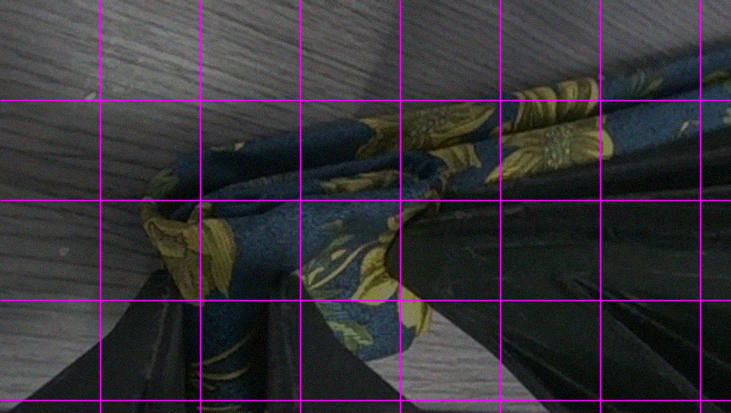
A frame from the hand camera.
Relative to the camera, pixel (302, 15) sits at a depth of 15 cm.
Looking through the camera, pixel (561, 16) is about 20 cm away.
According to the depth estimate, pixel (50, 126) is 13 cm from the camera.
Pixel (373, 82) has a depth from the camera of 17 cm.
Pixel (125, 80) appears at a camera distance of 13 cm.
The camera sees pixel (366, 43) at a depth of 16 cm.
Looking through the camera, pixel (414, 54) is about 17 cm away.
